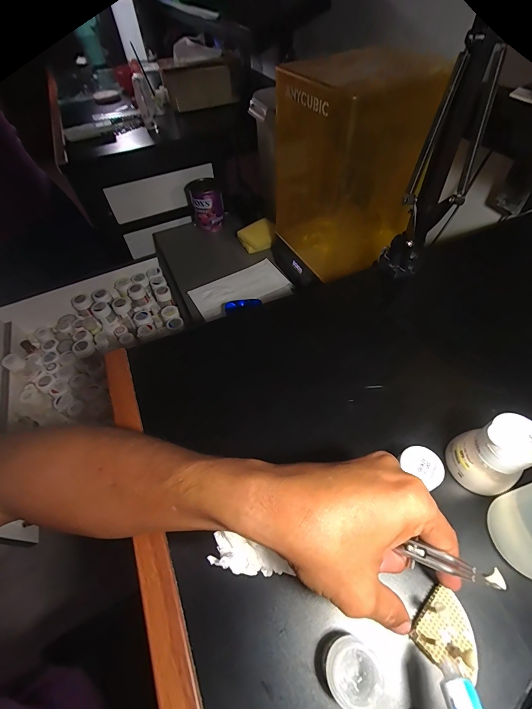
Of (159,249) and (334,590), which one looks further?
(159,249)

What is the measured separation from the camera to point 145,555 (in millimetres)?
234

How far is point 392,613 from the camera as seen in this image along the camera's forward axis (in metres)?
0.185

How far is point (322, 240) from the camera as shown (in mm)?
620

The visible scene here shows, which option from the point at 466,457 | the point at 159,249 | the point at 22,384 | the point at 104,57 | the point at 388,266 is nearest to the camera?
the point at 466,457

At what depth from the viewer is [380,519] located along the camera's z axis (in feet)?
0.563

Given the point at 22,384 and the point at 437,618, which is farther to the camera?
the point at 22,384

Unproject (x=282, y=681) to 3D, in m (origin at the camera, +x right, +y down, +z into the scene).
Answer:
(0.011, 0.208, 0.197)

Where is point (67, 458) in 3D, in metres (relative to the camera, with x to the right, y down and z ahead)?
(-0.144, 0.076, 0.226)

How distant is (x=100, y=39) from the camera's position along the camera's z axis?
3.617 ft

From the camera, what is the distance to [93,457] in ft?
0.718

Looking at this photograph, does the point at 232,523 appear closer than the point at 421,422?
Yes

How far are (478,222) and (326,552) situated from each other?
2.192ft

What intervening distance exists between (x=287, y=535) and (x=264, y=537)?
1.4 centimetres

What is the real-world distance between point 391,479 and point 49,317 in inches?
38.57

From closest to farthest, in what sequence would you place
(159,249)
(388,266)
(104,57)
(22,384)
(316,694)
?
(316,694) → (388,266) → (22,384) → (159,249) → (104,57)

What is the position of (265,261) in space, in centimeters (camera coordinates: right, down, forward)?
(0.0, -22.0, 73.8)

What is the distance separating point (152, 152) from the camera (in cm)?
81.6

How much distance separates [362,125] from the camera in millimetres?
395

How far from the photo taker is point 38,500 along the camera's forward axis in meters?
0.230

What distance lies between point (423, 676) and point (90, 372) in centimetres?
80.5

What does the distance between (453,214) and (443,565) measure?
58.5cm

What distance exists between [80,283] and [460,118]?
874 millimetres
